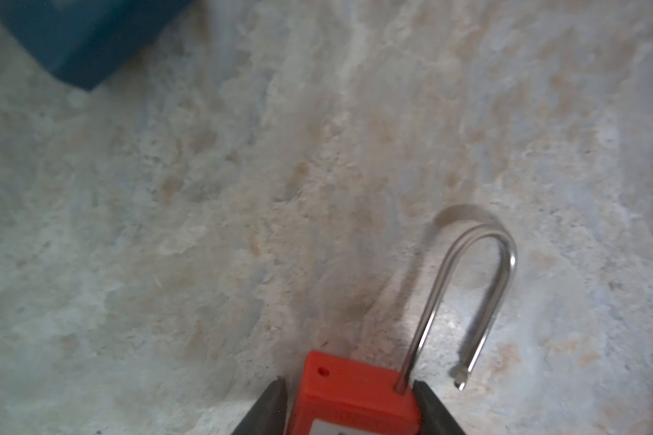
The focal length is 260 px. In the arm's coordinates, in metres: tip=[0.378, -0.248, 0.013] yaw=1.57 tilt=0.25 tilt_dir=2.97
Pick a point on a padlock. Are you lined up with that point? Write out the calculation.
Padlock: pixel (354, 419)
Going straight down, the gripper lands at: (342, 394)
Offset right in the image ≈ 0.003 m
Offset up in the image ≈ 0.006 m, ignoring height (the point only appears below the landing spot because of the viewpoint)
Image right, in the arm's axes = (cos(yaw), sin(yaw)) = (cos(1.57), sin(1.57)) = (0.001, 1.000)
Image up, in the arm's axes = (-sin(yaw), cos(yaw)) = (-1.000, 0.001)
Move = offset right × image right + offset up × image up = 0.003 × (0.001, 1.000) + 0.006 × (-1.000, 0.001) = (-0.006, 0.003) m
Target = tip + move = (0.378, -0.248) + (-0.006, 0.003) = (0.372, -0.245) m
Distance to move = √((-0.006)² + 0.003²) = 0.007 m
Lined up (within 0.02 m)? 0.007 < 0.02, so yes
